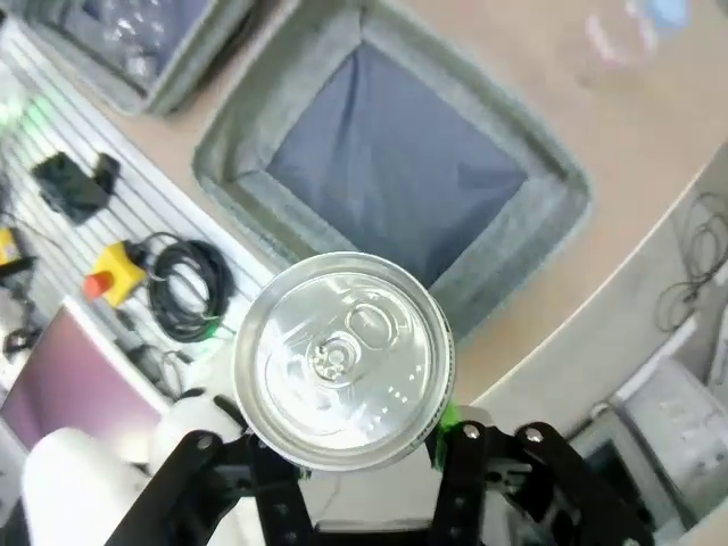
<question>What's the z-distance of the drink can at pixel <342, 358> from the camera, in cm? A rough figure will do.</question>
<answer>11 cm.</answer>
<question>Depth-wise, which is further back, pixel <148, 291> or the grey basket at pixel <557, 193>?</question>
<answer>Pixel <148, 291>.</answer>
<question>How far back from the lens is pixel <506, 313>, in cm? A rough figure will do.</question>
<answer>41 cm.</answer>
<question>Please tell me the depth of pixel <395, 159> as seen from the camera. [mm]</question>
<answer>376 mm.</answer>
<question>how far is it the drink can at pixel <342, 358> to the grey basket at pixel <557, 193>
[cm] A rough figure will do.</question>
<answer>32 cm.</answer>
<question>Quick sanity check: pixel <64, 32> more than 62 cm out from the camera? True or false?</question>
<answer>False.</answer>
